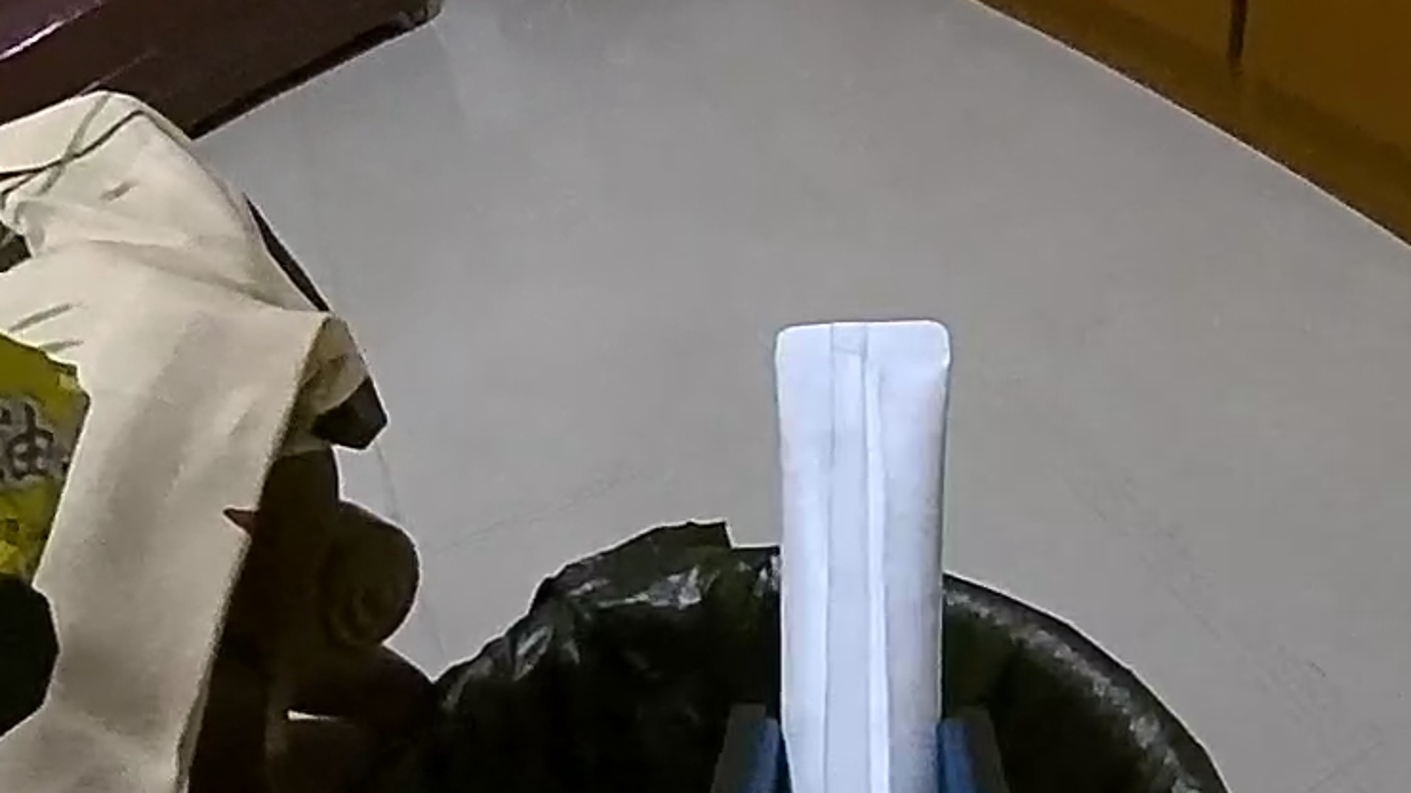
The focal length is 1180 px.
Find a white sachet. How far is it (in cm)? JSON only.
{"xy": [864, 641], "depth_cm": 12.4}
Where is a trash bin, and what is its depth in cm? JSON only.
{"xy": [1112, 755], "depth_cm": 26.7}
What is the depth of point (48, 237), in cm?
33.9
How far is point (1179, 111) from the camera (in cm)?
146.8
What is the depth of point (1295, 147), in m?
1.318
